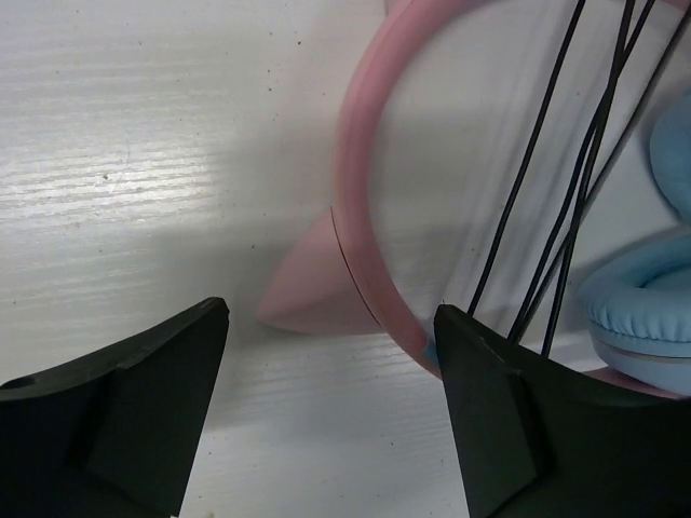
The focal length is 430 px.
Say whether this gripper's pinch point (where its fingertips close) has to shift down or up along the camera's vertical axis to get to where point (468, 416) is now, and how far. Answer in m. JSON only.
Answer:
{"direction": "down", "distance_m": 0.023}

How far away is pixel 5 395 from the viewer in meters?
0.067

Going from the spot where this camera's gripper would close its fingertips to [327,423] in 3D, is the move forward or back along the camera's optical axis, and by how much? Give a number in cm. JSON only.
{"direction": "forward", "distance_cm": 3.1}

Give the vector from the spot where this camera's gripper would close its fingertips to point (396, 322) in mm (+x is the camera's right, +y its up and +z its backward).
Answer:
(26, -6, -17)

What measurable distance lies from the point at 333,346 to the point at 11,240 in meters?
0.121

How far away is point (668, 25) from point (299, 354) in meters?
0.212

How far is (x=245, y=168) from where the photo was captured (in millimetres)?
155

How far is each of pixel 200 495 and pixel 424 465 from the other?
0.325ft

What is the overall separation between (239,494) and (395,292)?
10.8cm

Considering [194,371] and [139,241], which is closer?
[194,371]

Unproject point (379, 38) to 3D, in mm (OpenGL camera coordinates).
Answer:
(13, 83, -155)

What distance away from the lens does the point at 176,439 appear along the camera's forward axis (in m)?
0.108

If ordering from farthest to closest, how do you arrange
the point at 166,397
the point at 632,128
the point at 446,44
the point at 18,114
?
the point at 632,128 → the point at 446,44 → the point at 18,114 → the point at 166,397

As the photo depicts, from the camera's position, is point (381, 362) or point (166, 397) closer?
point (166, 397)

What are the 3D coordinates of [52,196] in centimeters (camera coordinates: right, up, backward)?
(-10.0, 2.3, -14.3)

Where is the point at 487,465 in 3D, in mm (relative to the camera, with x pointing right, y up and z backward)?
(32, -46, -95)

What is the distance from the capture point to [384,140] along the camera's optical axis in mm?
165

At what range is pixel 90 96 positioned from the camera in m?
0.141

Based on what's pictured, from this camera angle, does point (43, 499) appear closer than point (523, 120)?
Yes

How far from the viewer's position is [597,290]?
0.584 ft

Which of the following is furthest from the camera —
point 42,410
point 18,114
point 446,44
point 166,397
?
point 446,44

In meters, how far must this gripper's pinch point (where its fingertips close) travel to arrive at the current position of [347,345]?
0.033

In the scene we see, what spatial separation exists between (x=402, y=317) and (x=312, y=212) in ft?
0.177

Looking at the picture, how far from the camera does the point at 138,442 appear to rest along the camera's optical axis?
0.089 meters

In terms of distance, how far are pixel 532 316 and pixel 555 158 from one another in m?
0.071

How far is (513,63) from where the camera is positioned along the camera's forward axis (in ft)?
0.558

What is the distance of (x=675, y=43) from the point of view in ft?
0.602
